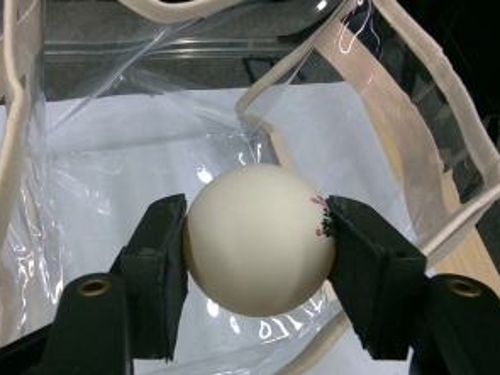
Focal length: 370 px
the white ball, width
In cm, please.
3.6 centimeters

camera to the white ball distance pls
In cm, please.
8.3 centimeters

